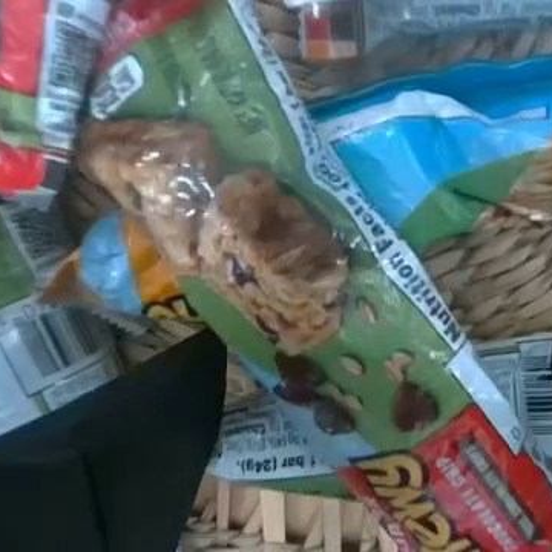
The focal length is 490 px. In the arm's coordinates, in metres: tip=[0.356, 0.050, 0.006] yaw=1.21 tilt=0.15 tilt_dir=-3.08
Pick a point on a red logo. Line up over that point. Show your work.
Red logo: at (479, 485)
Spot straight below the gripper: (385, 357)
Gap right in the image ≈ 0.016 m
Gap up in the image ≈ -0.013 m
Image right, in the arm's axes = (cos(yaw), sin(yaw)) = (cos(1.21), sin(1.21)) = (0.353, 0.936)
Image up, in the arm's axes = (-sin(yaw), cos(yaw)) = (-0.936, 0.353)
Move = gap right × image right + gap up × image up = 0.016 × (0.353, 0.936) + (-0.013) × (-0.936, 0.353) = (0.018, 0.010) m
Target = tip + move = (0.356, 0.050) + (0.018, 0.010) = (0.374, 0.060) m
Distance to move = √(0.018² + 0.010²) = 0.021 m
Lined up to begin with (within 0.02 m)? 0.021 ≥ 0.02, so no
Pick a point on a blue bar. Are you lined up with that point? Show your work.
Blue bar: at (460, 154)
Spot straight below the gripper: (385, 357)
Gap right in the image ≈ 0.010 m
Gap up in the image ≈ 0.043 m
Image right, in the arm's axes = (cos(yaw), sin(yaw)) = (cos(1.21), sin(1.21)) = (0.353, 0.936)
Image up, in the arm's axes = (-sin(yaw), cos(yaw)) = (-0.936, 0.353)
Move = gap right × image right + gap up × image up = 0.010 × (0.353, 0.936) + 0.043 × (-0.936, 0.353) = (-0.037, 0.025) m
Target = tip + move = (0.356, 0.050) + (-0.037, 0.025) = (0.319, 0.075) m
Distance to move = √((-0.037)² + 0.025²) = 0.045 m
Lined up (within 0.02 m)? 0.045 ≥ 0.02, so no
